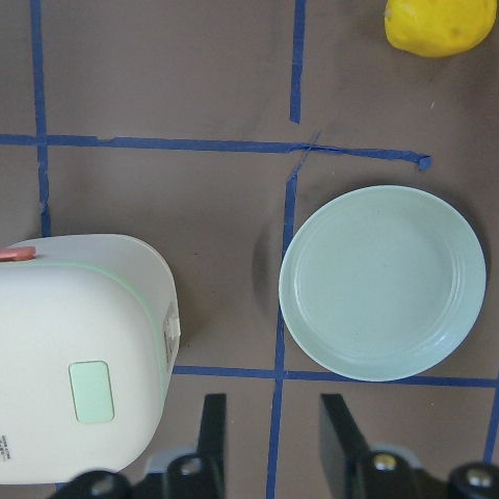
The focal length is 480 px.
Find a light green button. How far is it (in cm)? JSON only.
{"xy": [90, 378], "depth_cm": 32.1}
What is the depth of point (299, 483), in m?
0.550
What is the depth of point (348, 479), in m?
0.119
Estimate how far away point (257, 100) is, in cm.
45.7
